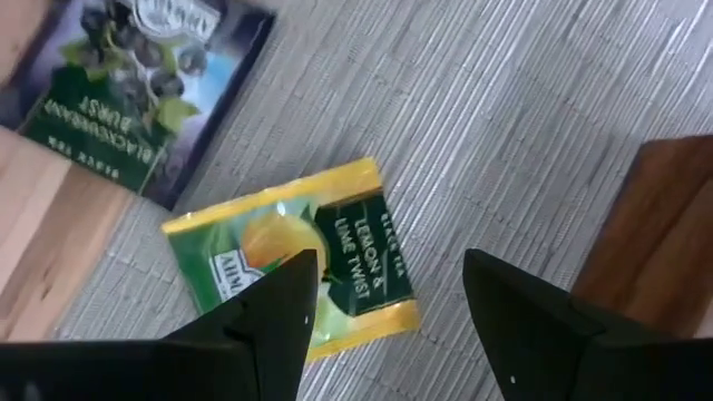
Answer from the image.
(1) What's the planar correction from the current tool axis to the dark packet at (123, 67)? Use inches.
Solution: 3.5 inches to the left; 2.2 inches up
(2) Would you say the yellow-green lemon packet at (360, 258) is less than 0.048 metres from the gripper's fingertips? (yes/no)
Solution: yes
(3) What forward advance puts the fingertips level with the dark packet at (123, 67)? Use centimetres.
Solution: ~3.0 centimetres
